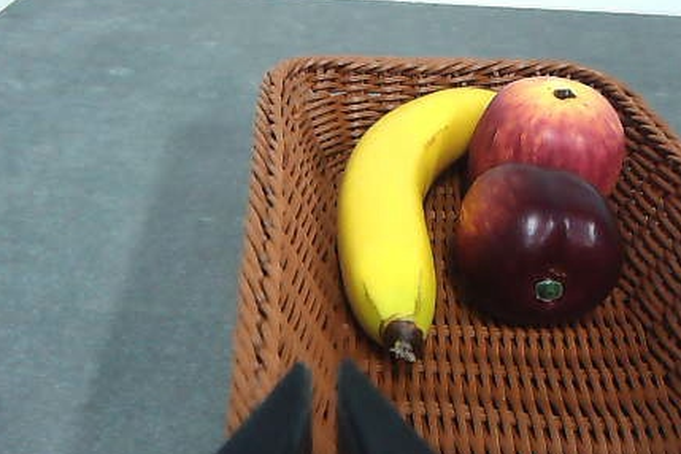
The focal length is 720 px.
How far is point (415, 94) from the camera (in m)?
0.394
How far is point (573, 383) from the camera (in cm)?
27.3
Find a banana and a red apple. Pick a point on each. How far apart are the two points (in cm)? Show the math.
Banana: pixel (384, 253), depth ≈ 27.0 cm
Red apple: pixel (557, 123), depth ≈ 31.2 cm
Difference across the image ≈ 9.5 cm
Depth difference = 31.2 − 27.0 = 4.2 cm
Total distance = √(difference across the image² + depth difference²) = √(9.5² + 4.2²) = 10.4 cm
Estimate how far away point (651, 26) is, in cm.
67.1
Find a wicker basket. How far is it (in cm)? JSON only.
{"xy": [642, 435], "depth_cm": 25.3}
